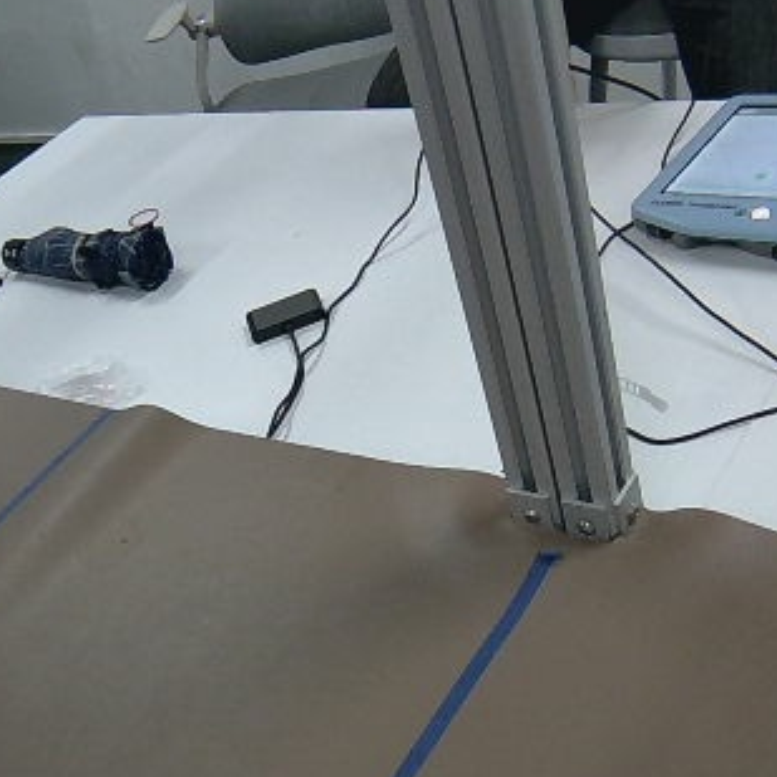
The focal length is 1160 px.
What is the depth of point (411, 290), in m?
1.091
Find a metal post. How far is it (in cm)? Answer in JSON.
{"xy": [476, 23], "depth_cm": 45.6}
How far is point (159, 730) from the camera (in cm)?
62.5
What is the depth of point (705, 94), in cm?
130.8
